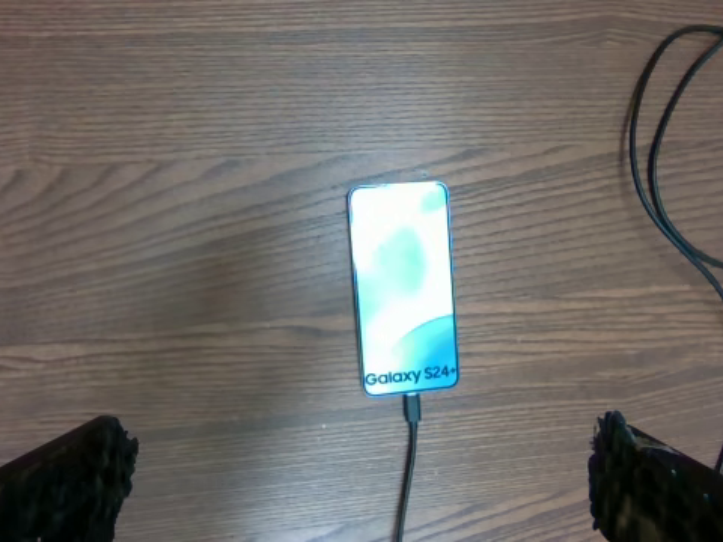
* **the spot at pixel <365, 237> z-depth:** 36.3 cm
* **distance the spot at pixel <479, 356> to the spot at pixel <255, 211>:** 20.6 cm
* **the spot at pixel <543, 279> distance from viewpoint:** 39.2 cm
